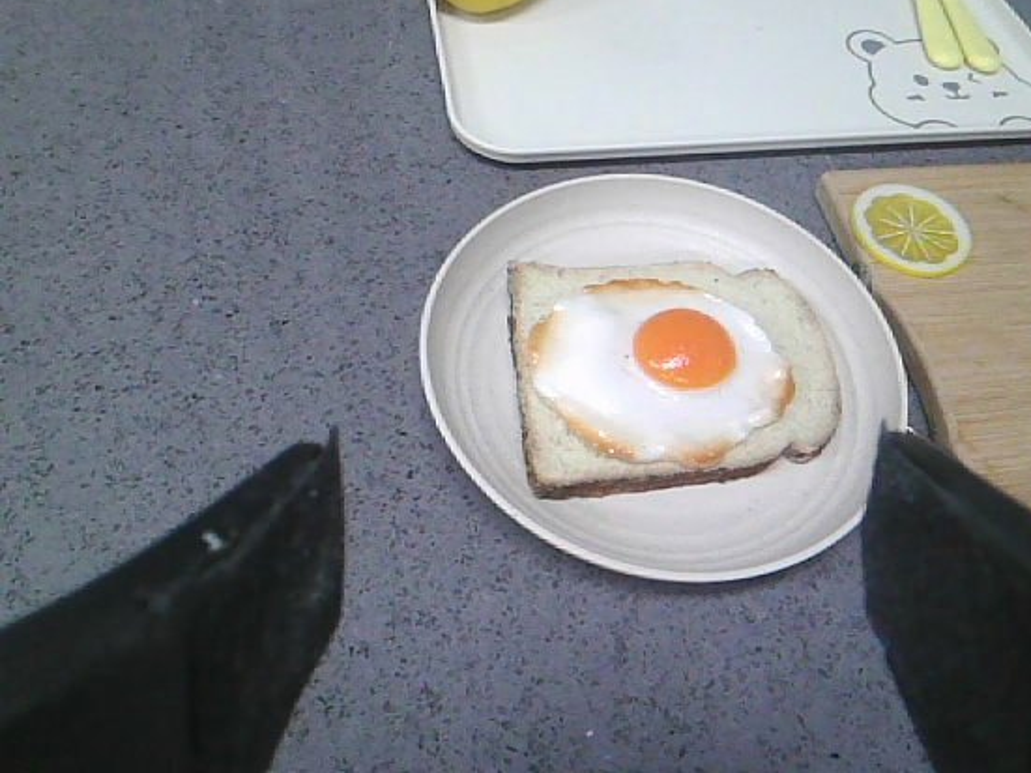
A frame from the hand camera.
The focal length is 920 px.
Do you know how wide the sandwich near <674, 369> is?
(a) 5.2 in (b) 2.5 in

(a) 5.2 in

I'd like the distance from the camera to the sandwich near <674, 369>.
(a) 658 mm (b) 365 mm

(b) 365 mm

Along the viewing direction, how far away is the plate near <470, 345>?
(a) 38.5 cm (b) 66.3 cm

(a) 38.5 cm

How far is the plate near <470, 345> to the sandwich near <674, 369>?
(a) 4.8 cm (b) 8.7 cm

(b) 8.7 cm

